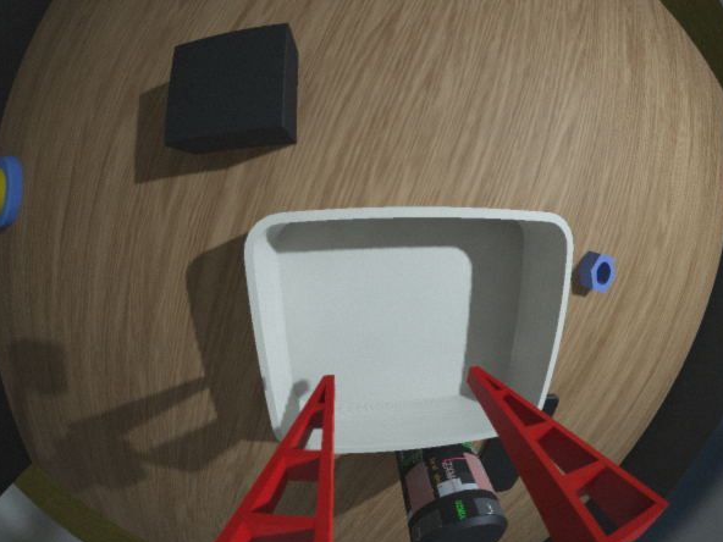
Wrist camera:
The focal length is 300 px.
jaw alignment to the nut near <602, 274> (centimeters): 20.8 to the right; 3.6 up
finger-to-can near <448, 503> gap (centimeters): 9.7
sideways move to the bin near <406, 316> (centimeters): 1.9 to the right
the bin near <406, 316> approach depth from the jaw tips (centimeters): 8.7
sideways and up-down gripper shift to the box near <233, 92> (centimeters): 9.2 to the left; 14.9 up
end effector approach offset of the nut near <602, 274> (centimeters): 7.9
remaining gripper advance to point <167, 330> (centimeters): 9.4
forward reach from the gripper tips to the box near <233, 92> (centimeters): 5.2
